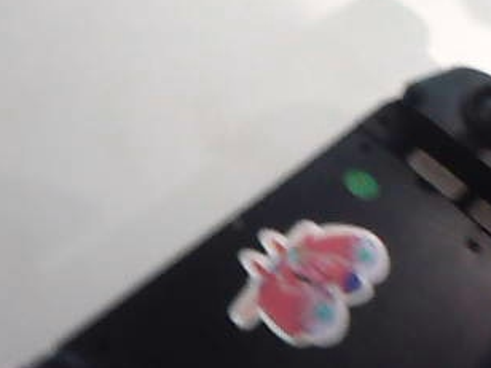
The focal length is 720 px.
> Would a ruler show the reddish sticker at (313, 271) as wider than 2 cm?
Yes.
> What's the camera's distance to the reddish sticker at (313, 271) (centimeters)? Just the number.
20.0
